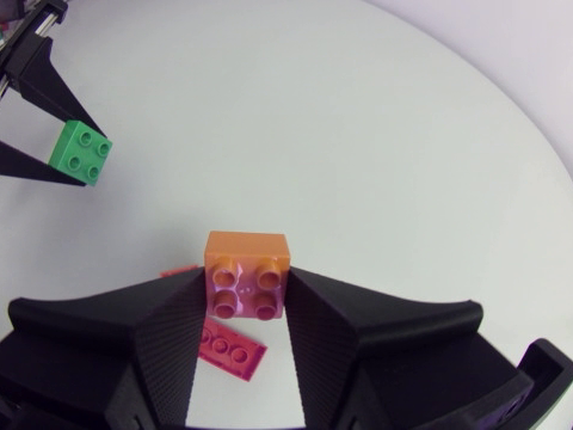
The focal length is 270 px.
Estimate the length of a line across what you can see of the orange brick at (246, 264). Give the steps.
Real span: about 3.4 cm
Edge pixels: (244, 317), (248, 233)
Span in pixels = sqrt((248 - 244)^2 + (317 - 233)^2) = 84 px
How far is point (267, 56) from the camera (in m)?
0.330
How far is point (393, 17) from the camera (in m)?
0.411
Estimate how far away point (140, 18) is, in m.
0.412
